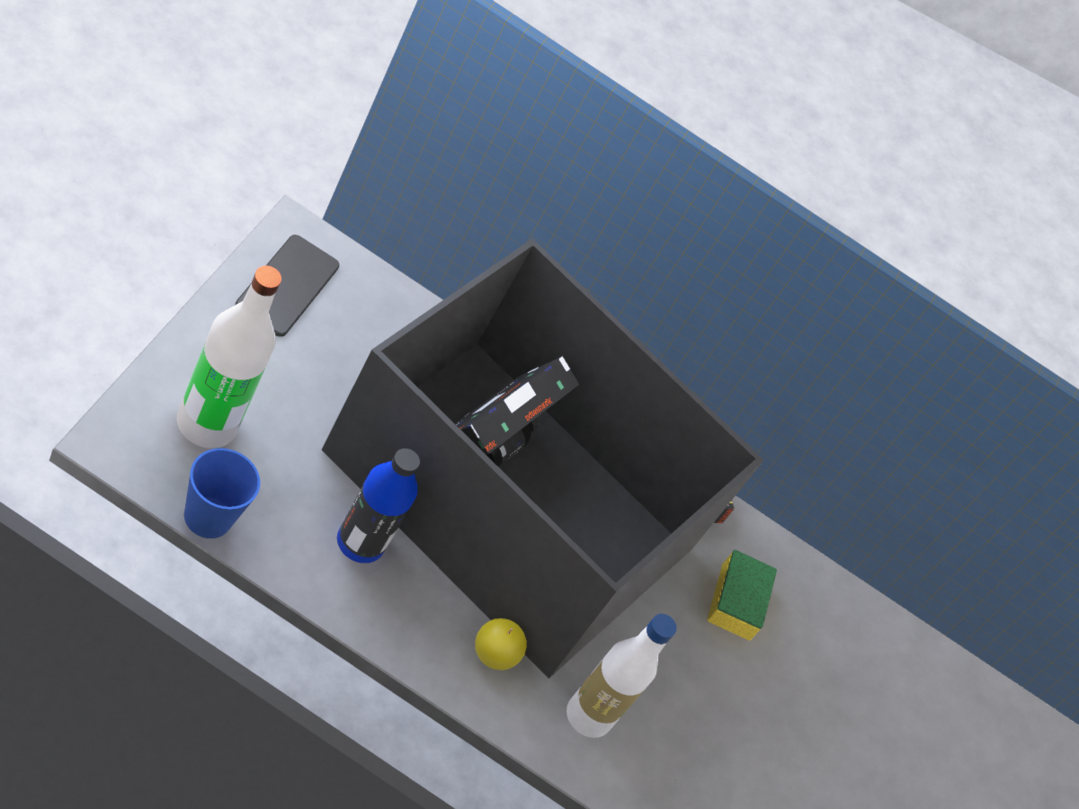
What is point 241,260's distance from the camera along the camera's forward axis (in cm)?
277.6

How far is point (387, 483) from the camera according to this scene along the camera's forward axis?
2470mm

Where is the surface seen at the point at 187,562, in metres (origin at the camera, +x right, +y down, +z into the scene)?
(-0.587, 0.263, 3.571)

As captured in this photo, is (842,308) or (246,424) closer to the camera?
(246,424)

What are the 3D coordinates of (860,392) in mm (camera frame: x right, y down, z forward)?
(456, -17, 3040)

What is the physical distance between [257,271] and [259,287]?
0.058 feet

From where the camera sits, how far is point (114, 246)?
3.880 meters

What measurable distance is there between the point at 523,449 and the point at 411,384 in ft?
1.054

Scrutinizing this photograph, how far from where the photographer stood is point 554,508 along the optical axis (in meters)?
2.726

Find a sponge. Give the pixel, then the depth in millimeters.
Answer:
(742, 595), 2709 millimeters

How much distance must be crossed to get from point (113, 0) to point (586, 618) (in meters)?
2.213

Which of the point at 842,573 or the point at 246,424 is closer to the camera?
the point at 246,424

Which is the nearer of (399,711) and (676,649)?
(676,649)

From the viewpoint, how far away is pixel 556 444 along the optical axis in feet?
9.137

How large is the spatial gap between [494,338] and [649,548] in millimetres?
342

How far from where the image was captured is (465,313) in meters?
2.661

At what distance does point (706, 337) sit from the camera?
3.107 m

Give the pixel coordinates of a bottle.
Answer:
(619, 679)

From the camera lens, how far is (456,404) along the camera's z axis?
2764mm
